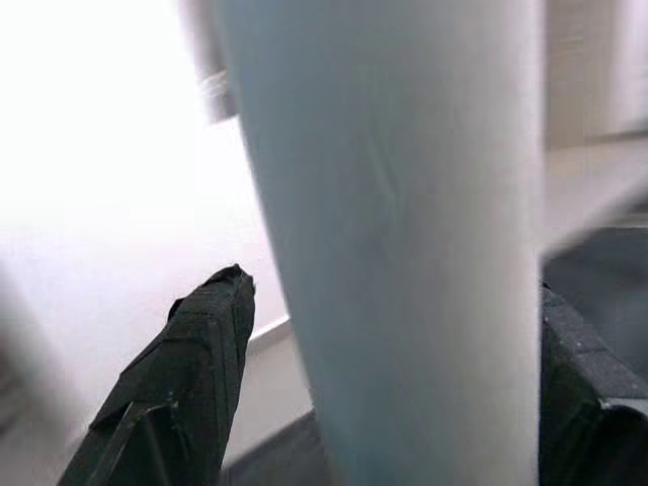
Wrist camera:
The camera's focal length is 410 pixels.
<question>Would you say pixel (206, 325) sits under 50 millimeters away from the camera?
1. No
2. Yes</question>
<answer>1</answer>
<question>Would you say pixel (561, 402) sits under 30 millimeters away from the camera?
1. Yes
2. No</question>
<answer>2</answer>
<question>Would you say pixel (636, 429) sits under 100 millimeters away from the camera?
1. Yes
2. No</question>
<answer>1</answer>
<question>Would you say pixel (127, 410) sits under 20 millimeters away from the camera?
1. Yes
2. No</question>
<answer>2</answer>
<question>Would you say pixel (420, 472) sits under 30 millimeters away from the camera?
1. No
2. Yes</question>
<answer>1</answer>
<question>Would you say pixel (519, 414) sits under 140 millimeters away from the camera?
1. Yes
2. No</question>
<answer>1</answer>
